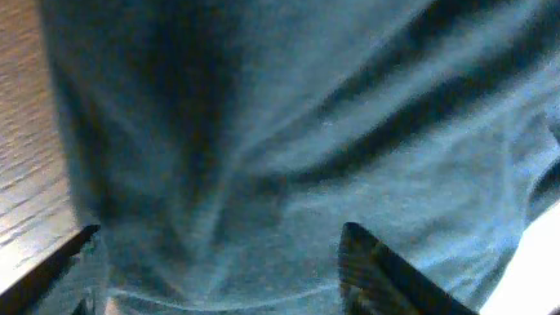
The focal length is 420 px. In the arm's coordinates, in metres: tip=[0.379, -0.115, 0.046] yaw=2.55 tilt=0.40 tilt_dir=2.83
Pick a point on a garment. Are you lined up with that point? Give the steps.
Garment: pixel (320, 23)
Going straight down, the gripper lands at: (169, 156)
Gap right in the picture: about 0.051 m
Gap up in the picture: about 0.040 m
Picture right, in the arm's axes = (cos(yaw), sin(yaw)) = (cos(2.55), sin(2.55)) = (-0.830, 0.558)
Picture up, in the arm's axes = (-sin(yaw), cos(yaw)) = (-0.558, -0.830)
Move = gap right * picture right + gap up * picture up = 0.051 * (-0.830, 0.558) + 0.040 * (-0.558, -0.830) = (-0.065, -0.005) m
Goal = tip + move = (0.379, -0.115) + (-0.065, -0.005) = (0.314, -0.120) m
Distance to move = sqrt((-0.065)^2 + (-0.005)^2) = 0.065 m
Lined up (within 0.02 m)? 0.065 >= 0.02, so no
